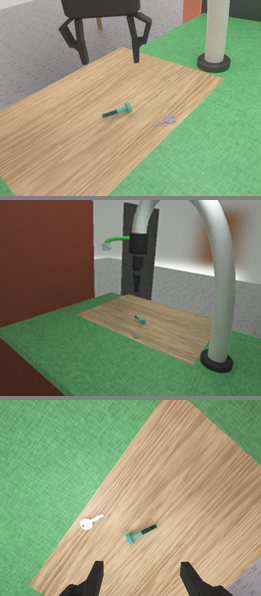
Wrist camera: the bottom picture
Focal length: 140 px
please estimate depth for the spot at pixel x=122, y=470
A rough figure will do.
approximately 0.28 m
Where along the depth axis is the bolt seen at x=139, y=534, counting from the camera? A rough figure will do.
approximately 0.29 m
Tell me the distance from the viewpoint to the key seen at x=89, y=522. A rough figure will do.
approximately 0.30 m
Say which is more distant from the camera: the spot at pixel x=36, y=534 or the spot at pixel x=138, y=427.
the spot at pixel x=36, y=534
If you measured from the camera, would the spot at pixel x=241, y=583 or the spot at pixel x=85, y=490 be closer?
the spot at pixel x=85, y=490
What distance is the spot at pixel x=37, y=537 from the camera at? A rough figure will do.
approximately 0.31 m
